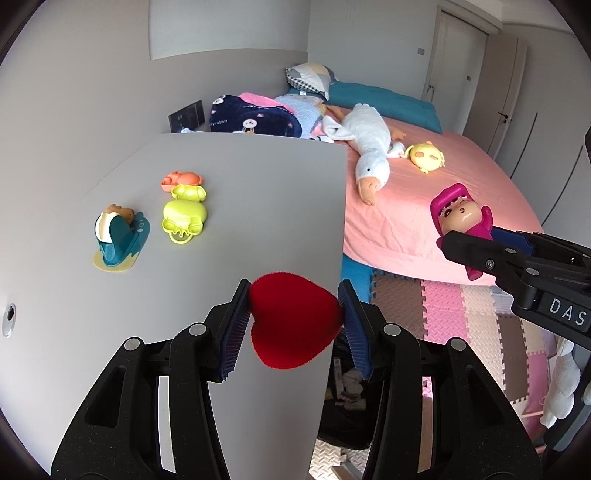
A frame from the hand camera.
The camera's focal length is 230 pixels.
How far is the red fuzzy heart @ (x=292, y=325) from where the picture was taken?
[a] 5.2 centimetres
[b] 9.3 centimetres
[b] 9.3 centimetres

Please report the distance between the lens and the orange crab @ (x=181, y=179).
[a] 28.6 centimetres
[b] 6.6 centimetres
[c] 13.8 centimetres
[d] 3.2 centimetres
[a] 28.6 centimetres

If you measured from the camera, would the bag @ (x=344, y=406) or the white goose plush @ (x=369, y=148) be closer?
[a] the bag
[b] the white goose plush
[a] the bag

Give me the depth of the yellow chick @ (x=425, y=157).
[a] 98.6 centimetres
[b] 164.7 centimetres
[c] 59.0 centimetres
[a] 98.6 centimetres

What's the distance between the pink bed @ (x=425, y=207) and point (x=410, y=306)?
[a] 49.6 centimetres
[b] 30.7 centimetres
[a] 49.6 centimetres

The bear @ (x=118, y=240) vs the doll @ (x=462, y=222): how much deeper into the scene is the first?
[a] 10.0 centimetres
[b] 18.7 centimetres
[a] 10.0 centimetres

